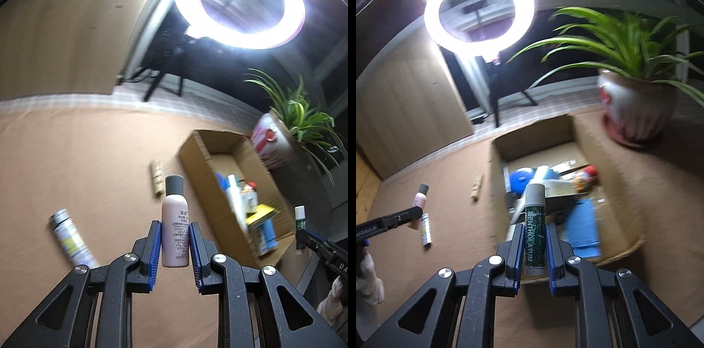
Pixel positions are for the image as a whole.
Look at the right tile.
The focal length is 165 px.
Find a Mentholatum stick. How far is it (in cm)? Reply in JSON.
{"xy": [534, 230], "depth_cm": 11.0}
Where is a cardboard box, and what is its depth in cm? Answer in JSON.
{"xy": [496, 187], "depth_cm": 24.7}
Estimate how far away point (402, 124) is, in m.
0.397
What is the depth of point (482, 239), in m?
0.256
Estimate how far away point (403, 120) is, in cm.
39.0
